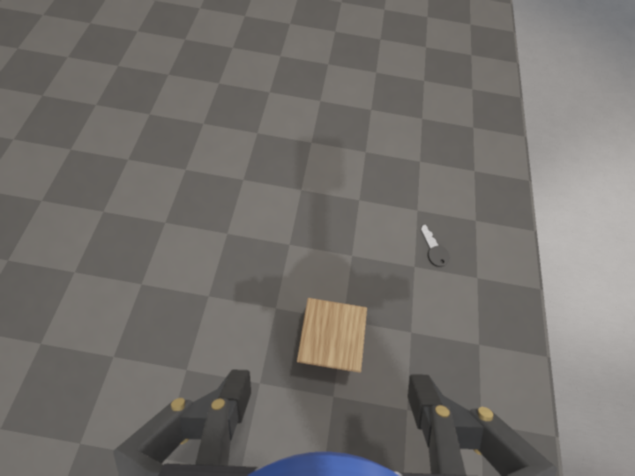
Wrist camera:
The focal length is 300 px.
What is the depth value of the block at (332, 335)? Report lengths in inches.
About 7.9 in.

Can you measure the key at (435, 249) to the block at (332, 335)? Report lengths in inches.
Somewhere around 5.2 in.

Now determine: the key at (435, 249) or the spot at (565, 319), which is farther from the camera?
The spot at (565, 319) is deeper.

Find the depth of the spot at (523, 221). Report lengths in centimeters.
Roughly 29.0 cm from the viewpoint.

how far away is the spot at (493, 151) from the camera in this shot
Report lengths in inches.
Approximately 12.5 in.

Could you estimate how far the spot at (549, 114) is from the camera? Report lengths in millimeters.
1242 mm or so.

